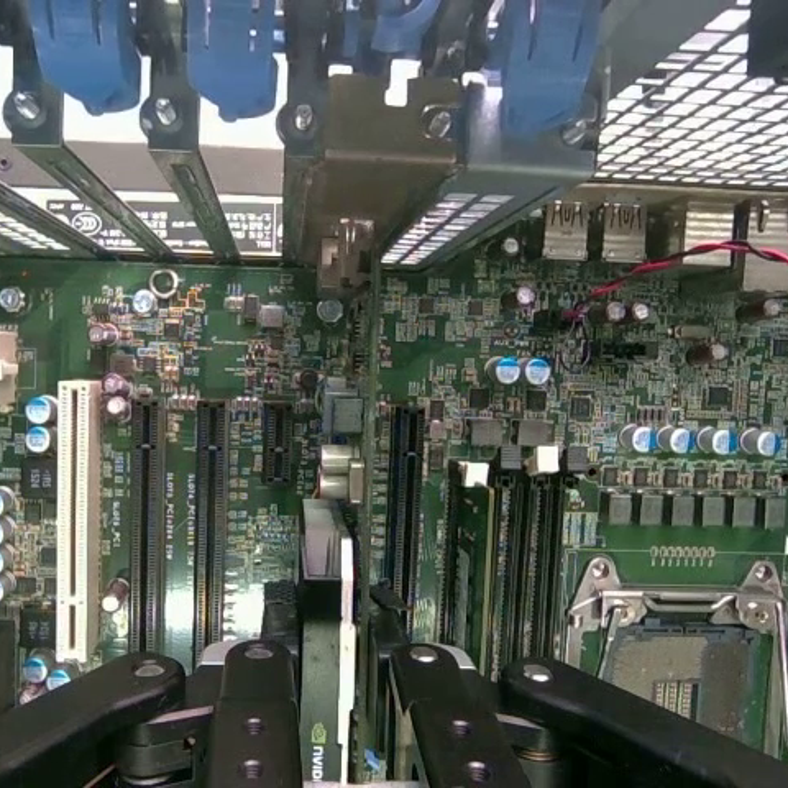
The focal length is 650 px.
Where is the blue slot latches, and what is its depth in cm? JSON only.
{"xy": [237, 50], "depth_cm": 8.3}
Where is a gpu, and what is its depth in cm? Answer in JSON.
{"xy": [329, 616], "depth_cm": 13.3}
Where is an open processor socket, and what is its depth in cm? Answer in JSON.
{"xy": [678, 631], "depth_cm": 21.4}
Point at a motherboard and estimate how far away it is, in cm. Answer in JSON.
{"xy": [563, 378], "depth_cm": 20.9}
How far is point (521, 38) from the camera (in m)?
0.08
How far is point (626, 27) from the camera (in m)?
0.09
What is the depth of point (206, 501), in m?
0.21
